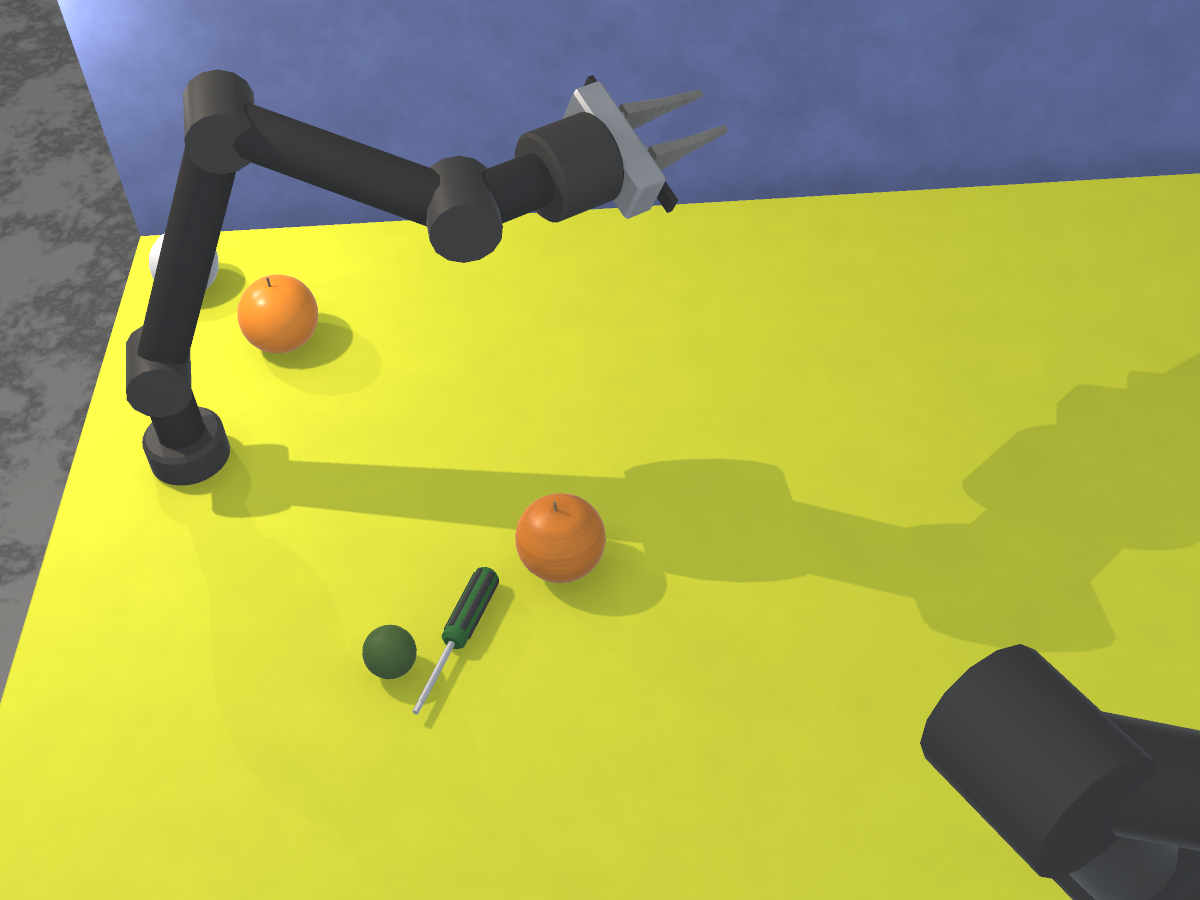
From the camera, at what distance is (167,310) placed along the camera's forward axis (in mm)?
1520

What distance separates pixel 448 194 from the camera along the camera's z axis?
4.480 feet

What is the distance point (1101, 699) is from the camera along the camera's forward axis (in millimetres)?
1399

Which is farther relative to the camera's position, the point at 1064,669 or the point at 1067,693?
the point at 1064,669

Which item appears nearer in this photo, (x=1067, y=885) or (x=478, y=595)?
(x=1067, y=885)

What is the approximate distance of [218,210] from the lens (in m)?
1.463

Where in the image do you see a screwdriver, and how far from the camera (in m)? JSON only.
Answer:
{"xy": [463, 621], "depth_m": 1.482}

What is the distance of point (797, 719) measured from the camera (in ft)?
4.634

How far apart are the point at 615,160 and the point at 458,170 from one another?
12.2 cm

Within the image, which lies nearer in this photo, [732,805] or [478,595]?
[732,805]

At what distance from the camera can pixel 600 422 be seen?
165.1 centimetres

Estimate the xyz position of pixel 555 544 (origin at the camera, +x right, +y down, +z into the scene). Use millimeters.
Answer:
(-35, 75, 1480)

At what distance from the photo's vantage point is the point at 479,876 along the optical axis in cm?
134.4

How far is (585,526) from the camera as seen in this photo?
1488mm

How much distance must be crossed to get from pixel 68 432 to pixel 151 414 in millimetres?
1366

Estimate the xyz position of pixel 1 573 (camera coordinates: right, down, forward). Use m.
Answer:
(-0.864, 0.178, 2.685)

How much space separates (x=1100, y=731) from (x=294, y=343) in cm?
102.2

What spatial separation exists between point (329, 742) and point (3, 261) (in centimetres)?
200.4
